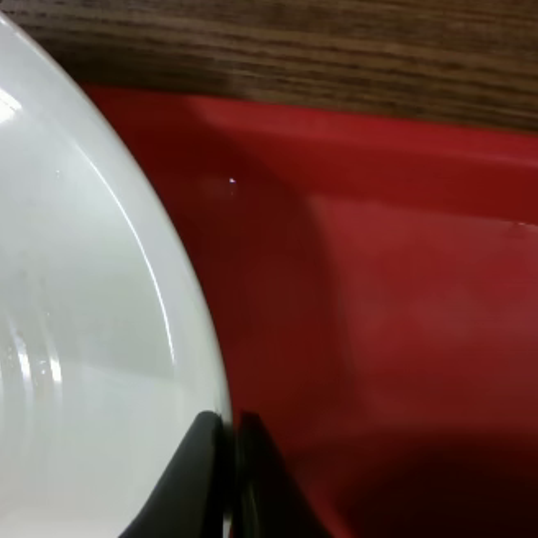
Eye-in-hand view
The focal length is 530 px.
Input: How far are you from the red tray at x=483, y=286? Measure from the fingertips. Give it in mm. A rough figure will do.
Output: about 58 mm
